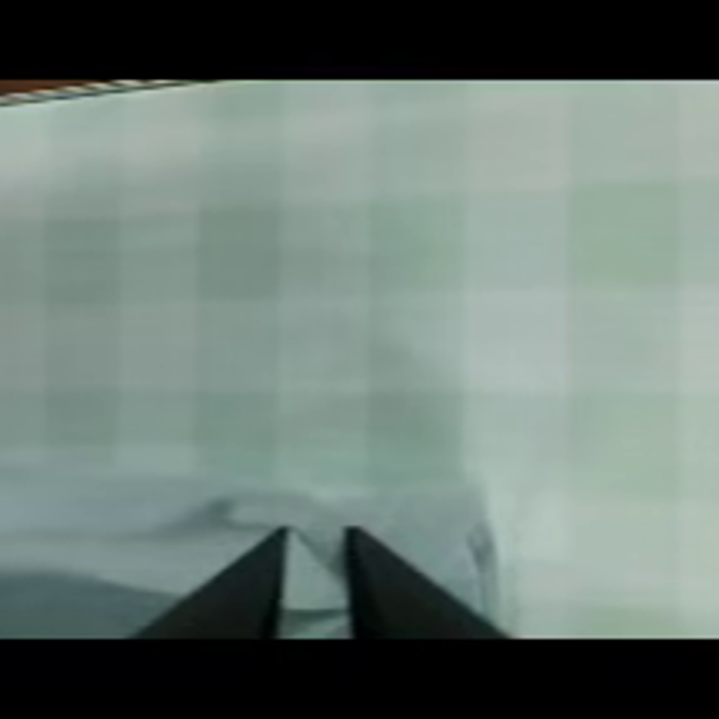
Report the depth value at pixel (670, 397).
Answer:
304 mm
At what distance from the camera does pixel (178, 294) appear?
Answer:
358 mm
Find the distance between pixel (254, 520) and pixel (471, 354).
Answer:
121 mm
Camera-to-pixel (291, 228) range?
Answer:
351 mm
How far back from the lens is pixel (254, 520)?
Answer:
338 mm
